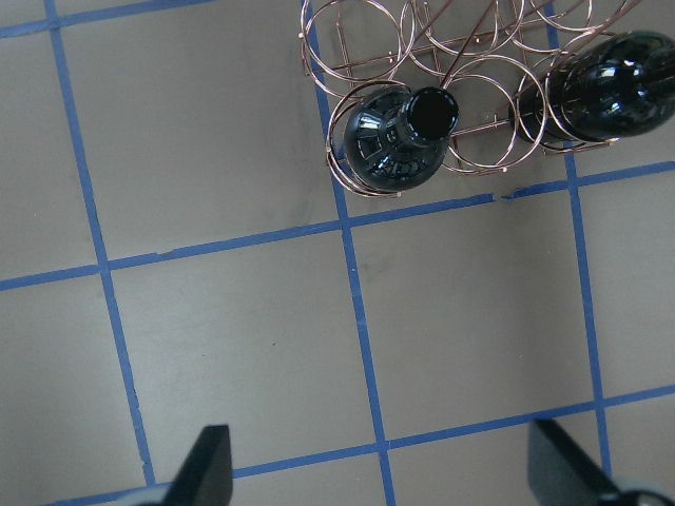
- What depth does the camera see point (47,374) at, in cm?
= 49.5
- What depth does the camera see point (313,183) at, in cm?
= 48.8
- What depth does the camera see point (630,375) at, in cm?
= 52.2
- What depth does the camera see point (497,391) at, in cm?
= 51.8
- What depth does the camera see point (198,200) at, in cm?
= 48.5
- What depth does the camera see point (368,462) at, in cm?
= 51.9
